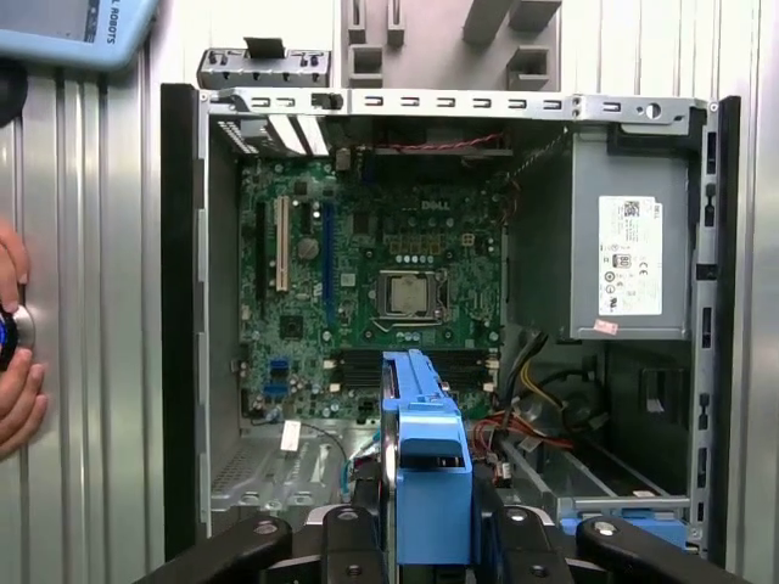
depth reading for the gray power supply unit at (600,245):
12.3 inches
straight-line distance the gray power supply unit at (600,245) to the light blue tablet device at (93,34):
17.9 inches
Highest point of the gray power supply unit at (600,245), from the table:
6.2 inches
